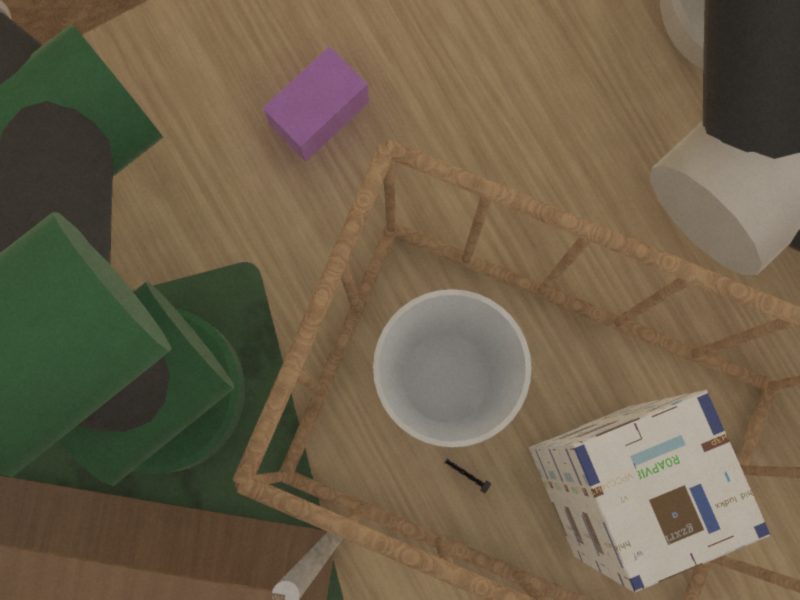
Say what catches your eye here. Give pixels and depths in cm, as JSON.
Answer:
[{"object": "box", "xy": [650, 490], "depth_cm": 51.9}, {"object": "bolt", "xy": [471, 477], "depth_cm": 69.6}]

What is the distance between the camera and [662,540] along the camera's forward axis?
0.516 metres

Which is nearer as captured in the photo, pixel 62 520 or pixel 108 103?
pixel 108 103

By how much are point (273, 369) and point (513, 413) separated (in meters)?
0.172

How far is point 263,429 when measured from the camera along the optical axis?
0.506 m

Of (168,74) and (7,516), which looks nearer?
(7,516)

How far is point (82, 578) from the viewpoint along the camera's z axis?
1.272ft

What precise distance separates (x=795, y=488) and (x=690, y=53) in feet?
0.921

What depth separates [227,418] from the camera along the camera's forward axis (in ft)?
2.210

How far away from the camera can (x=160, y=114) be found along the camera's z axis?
736 mm

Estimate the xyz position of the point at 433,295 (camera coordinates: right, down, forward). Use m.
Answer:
(0.018, -0.002, 0.622)

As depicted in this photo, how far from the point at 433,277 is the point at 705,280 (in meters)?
0.237

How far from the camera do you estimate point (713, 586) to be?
69.5 centimetres

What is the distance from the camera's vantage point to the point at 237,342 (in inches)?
28.09

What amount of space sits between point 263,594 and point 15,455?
5.28 inches

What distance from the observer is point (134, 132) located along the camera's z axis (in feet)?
1.964

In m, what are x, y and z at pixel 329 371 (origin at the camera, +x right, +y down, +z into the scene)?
(-0.043, 0.044, 0.701)

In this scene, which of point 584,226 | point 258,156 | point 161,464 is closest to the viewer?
point 584,226
